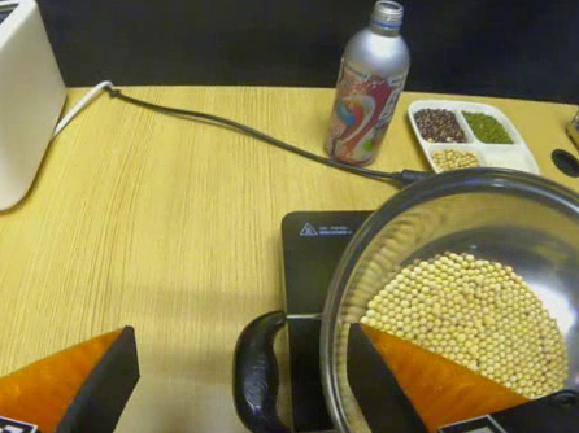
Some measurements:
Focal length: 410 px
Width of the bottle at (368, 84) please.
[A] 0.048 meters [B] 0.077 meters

A

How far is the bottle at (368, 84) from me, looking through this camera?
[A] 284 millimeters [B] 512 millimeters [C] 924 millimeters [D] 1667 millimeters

A

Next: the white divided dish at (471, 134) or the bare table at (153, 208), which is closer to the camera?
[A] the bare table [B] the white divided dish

A

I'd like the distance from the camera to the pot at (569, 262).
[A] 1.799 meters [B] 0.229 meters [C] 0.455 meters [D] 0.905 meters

B

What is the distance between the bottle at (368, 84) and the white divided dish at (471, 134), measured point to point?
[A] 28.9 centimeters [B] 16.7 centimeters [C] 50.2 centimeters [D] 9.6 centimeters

B

